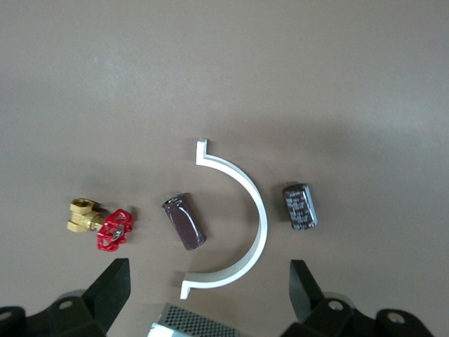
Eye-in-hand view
How far ahead of your fingertips is the red wheel @ <105, 225>, counting only the way the gripper faces in mm?
Answer:
132 millimeters
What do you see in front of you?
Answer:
I see a brass valve with a red handwheel, two dark cylindrical components, a white curved bracket and part of a perforated metal item on a greyish surface, with black gripper fingers at the bottom corners.
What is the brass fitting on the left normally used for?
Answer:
It is a valve, normally used to open, close or adjust the flow of a fluid through a pipe.
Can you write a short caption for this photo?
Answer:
Assorted hardware parts lie on a plain surface in front of a robot's gripper.
